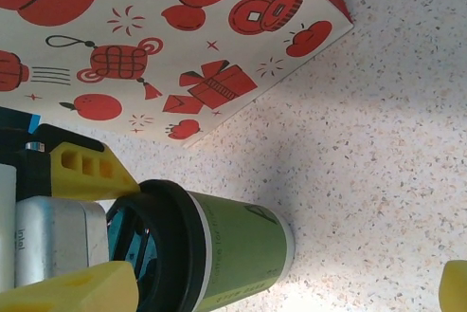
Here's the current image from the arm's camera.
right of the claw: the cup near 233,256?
no

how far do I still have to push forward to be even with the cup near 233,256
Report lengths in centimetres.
around 9.6 cm

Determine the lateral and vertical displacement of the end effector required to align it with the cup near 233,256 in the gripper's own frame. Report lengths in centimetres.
left by 3.0 cm, then down by 8.4 cm

